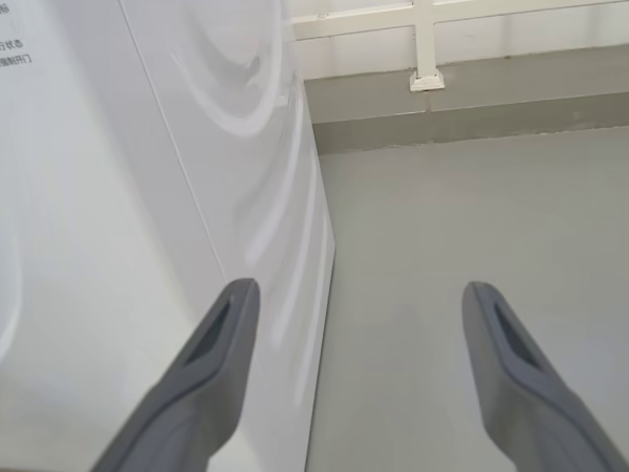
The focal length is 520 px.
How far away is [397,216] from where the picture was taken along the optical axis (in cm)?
83.5

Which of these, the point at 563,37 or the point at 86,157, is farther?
the point at 563,37

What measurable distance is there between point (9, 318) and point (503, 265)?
57.9cm

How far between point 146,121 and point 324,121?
0.764 metres

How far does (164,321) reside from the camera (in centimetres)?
30.3

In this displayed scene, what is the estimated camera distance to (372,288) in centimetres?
71.5

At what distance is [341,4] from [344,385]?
29.81 inches

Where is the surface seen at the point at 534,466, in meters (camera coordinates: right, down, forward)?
(0.030, 0.032, 0.070)

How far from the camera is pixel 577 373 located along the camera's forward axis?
1.787 ft

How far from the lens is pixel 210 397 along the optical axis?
0.260 feet

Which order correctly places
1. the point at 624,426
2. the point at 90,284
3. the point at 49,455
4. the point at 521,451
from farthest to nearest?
the point at 624,426
the point at 49,455
the point at 90,284
the point at 521,451

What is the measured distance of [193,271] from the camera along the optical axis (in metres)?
0.310

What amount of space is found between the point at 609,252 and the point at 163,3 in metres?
0.639

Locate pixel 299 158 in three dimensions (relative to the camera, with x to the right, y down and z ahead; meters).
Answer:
(-0.016, -0.088, 0.588)

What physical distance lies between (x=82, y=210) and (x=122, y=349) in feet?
0.340

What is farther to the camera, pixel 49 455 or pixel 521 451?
pixel 49 455

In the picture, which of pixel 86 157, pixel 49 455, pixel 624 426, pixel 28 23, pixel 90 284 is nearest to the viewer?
pixel 28 23

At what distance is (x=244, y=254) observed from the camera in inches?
15.50

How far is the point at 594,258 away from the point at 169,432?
721 mm

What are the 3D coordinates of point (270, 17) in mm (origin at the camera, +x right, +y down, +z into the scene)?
(-41, -210, 490)

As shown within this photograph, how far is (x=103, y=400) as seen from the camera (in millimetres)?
360

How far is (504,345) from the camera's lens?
0.084m

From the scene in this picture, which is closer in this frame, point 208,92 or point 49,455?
point 208,92
